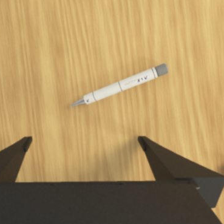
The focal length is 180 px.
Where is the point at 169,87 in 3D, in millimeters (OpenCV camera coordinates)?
(46, -20, 157)

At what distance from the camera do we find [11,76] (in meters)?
0.184

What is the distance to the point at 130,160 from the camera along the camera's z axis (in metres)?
0.164

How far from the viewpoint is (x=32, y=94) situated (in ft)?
0.591

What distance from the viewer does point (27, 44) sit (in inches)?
7.06

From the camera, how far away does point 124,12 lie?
16.2cm

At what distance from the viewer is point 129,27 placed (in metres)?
0.161

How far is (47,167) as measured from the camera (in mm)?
179

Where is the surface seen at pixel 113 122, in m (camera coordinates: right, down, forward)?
(0.000, 0.010, 0.166)

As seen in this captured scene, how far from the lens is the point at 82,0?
0.551 feet

